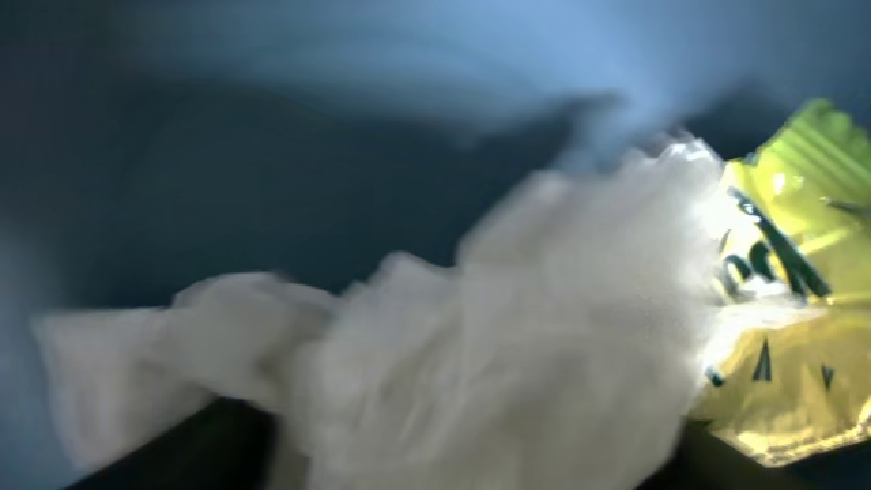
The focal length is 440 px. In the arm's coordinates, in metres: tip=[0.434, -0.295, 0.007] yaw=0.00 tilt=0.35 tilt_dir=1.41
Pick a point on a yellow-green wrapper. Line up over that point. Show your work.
Yellow-green wrapper: at (790, 313)
Where the gripper would land: (434, 402)
Gap right in the picture ≈ 0.083 m
Gap up in the picture ≈ 0.018 m
Picture right, in the arm's axes = (cos(yaw), sin(yaw)) = (cos(0.00), sin(0.00)) = (1.000, 0.000)
Picture up, in the arm's axes = (-sin(yaw), cos(yaw)) = (0.000, 1.000)
Move = gap right × picture right + gap up × picture up = 0.083 × (1.000, 0.000) + 0.018 × (0.000, 1.000) = (0.083, 0.018) m
Target = tip + move = (0.434, -0.295) + (0.083, 0.018) = (0.517, -0.277) m
Distance to move = √(0.083² + 0.018²) = 0.085 m
Already lined up (within 0.02 m)? 0.085 ≥ 0.02, so no
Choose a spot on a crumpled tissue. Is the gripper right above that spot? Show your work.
Crumpled tissue: at (517, 342)
Where the gripper would land: (434, 402)
Gap right in the picture ≈ 0.013 m
Gap up in the picture ≈ 0.020 m
Picture right, in the arm's axes = (cos(yaw), sin(yaw)) = (cos(0.00), sin(0.00)) = (1.000, 0.000)
Picture up, in the arm's axes = (-sin(yaw), cos(yaw)) = (0.000, 1.000)
Move = gap right × picture right + gap up × picture up = 0.013 × (1.000, 0.000) + 0.020 × (0.000, 1.000) = (0.013, 0.020) m
Target = tip + move = (0.434, -0.295) + (0.013, 0.020) = (0.447, -0.275) m
Distance to move = √(0.013² + 0.020²) = 0.024 m
Lined up (within 0.02 m)? 0.024 ≥ 0.02, so no
